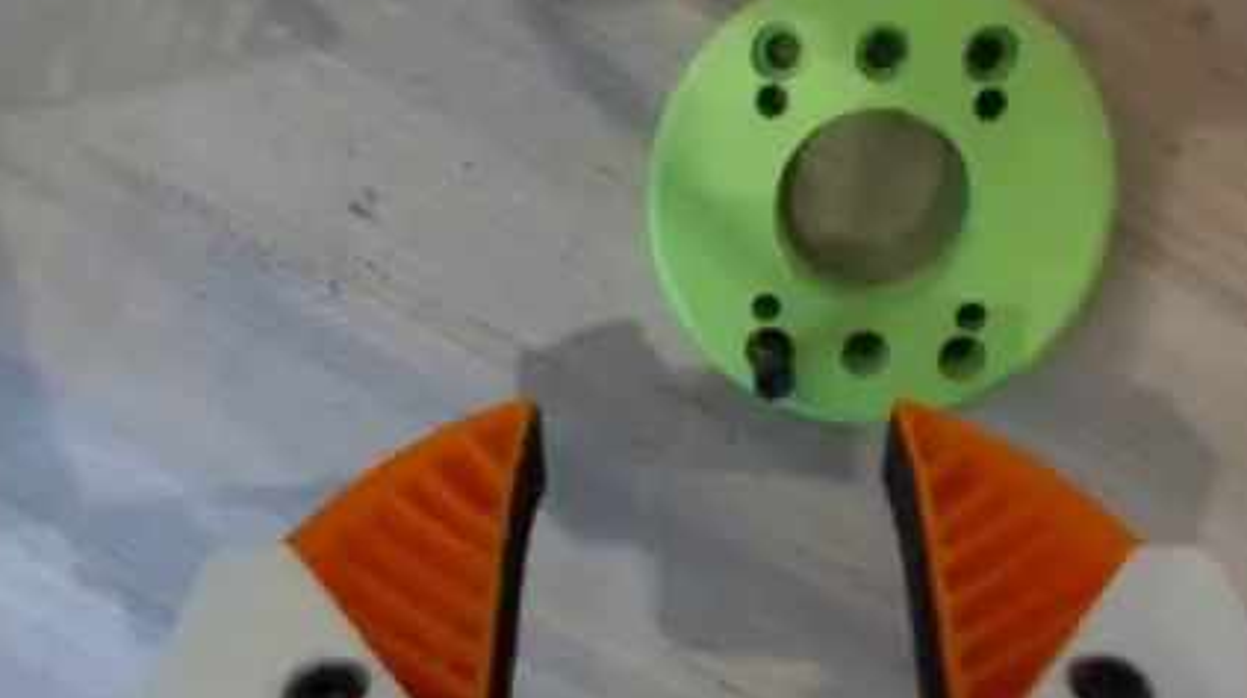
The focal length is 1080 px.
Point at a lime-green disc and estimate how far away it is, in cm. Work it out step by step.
Pixel: (897, 36)
Edges: (650, 191), (1112, 191)
Size in the image = 1112 − 650 = 462 px
Real size ≈ 8.7 cm
Depth = focal length × real size / size in the image = 1080 × 8.7 / 462 = 20.3 cm
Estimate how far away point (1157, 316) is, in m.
0.225
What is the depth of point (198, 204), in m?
0.253
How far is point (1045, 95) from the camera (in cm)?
19.7
